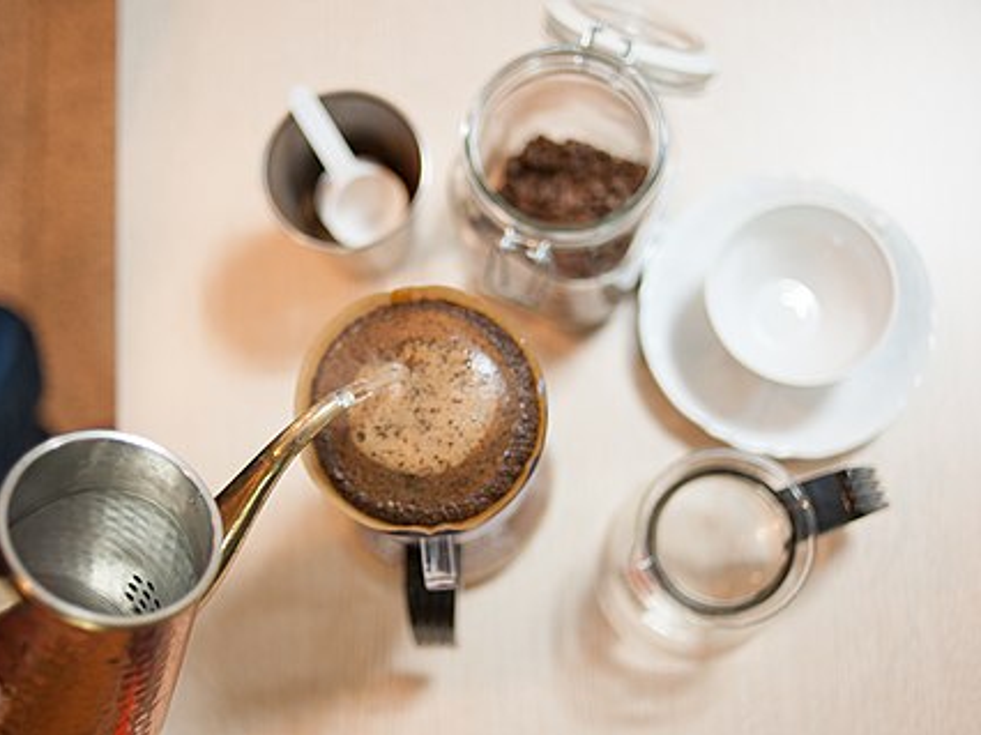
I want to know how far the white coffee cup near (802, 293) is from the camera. 0.910m
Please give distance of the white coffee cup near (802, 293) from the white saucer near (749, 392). 0.056m
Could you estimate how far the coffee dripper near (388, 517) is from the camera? 0.833m
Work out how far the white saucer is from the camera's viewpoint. 0.903m
